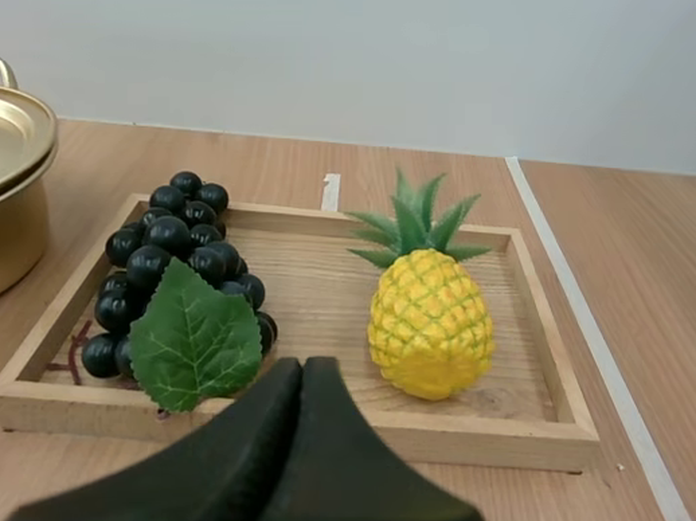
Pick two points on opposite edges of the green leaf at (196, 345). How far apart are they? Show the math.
Actual size ≈ 5.3 cm
Opposite edges: (164, 410), (224, 290)
Size in the image = √((224 - 164)² + (410 - 290)²) = 134 px
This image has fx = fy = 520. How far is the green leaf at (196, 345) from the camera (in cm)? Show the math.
Distance = focal length × actual size / size in the image = 520 × 5.3 / 134 = 20.6 cm
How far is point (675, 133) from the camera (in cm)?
47.5
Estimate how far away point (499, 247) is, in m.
0.350
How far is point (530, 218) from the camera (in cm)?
40.9
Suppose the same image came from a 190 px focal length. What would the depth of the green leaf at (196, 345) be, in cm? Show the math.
Distance = focal length × actual size / size in the image = 190 × 5.3 / 134 = 7.5 cm
